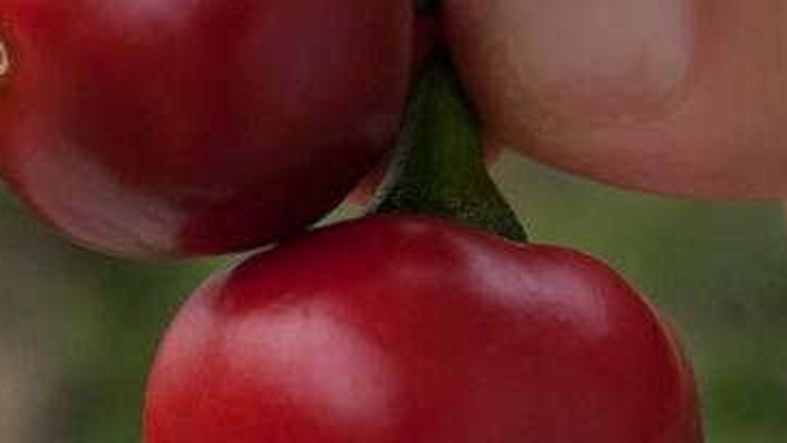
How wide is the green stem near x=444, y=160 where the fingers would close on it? 8 mm.
